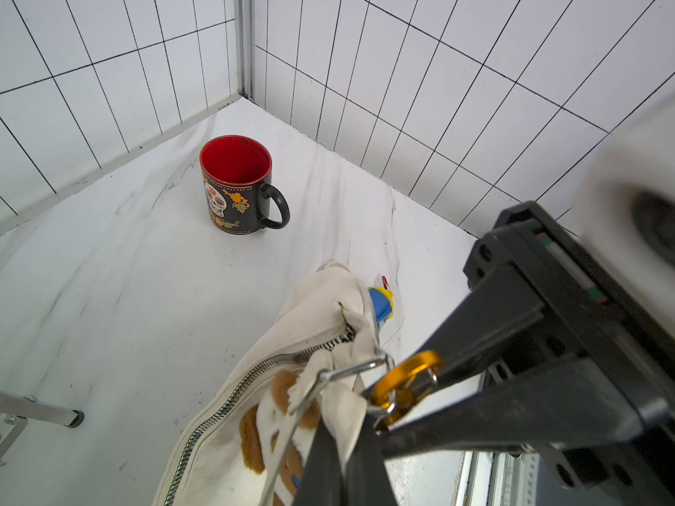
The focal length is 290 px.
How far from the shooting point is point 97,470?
0.958 feet

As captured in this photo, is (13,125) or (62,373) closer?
(62,373)

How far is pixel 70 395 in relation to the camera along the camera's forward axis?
1.040ft

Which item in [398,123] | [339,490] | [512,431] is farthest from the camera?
[398,123]

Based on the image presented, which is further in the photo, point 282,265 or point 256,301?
point 282,265

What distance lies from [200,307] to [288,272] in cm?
13.8

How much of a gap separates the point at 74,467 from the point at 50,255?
0.26m

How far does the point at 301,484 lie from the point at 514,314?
0.09m

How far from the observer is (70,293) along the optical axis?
1.209 feet

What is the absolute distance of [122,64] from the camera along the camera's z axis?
45.3 centimetres

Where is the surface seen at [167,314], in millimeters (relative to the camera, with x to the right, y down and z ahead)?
(-232, 79, 387)

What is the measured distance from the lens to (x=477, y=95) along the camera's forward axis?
51.0 centimetres

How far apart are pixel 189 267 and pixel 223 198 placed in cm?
11.2

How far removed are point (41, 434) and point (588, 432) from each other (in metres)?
0.46

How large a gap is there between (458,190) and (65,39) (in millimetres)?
686

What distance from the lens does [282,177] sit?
57.2cm

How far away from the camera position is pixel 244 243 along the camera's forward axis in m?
0.47

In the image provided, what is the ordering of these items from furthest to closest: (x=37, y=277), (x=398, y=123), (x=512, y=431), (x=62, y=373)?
(x=398, y=123) → (x=37, y=277) → (x=62, y=373) → (x=512, y=431)

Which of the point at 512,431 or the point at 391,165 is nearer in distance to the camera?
the point at 512,431

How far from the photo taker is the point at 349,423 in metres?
0.07

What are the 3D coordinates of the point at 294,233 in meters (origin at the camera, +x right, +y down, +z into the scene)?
(-0.076, -0.032, 0.511)

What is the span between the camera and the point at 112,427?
1.026ft

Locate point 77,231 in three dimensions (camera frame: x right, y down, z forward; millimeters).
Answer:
(-377, -29, 412)
